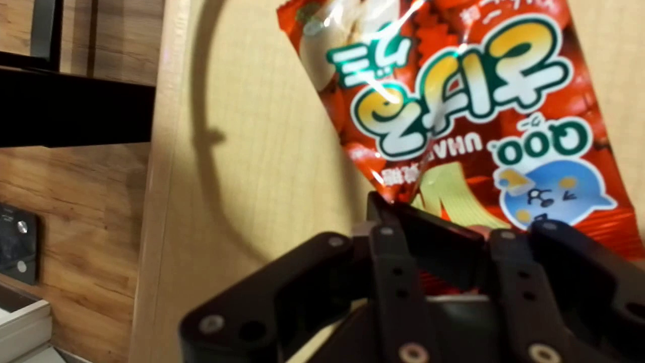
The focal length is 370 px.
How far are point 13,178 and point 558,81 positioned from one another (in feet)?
5.550

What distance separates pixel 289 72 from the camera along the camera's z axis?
180mm

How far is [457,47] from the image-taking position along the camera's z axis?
13.0cm

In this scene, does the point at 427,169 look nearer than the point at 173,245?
Yes

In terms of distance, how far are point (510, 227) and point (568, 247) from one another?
2.8cm

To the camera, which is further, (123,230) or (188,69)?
(123,230)

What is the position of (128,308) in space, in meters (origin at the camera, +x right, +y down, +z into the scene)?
(-0.676, 0.433, 1.272)

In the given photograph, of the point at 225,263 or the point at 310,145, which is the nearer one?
the point at 310,145

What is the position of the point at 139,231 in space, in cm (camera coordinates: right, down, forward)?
(-60.8, 16.0, 121.1)

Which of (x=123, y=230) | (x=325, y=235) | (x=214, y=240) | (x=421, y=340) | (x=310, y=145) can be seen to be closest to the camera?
(x=421, y=340)

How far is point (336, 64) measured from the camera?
134 mm

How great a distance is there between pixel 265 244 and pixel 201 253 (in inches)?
1.62

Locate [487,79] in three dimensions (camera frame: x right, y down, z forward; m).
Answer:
(0.057, -0.036, 0.131)

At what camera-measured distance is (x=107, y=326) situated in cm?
131.1

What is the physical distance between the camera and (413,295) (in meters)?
0.088

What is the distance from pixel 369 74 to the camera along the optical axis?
0.133 metres

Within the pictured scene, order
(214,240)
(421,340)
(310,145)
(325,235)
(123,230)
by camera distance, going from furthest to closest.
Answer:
1. (123,230)
2. (214,240)
3. (310,145)
4. (325,235)
5. (421,340)

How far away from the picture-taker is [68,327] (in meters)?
1.362

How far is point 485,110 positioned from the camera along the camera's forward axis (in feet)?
0.434

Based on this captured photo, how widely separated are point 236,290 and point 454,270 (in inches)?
2.29

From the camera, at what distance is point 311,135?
18.1 centimetres

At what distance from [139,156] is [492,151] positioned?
1220mm
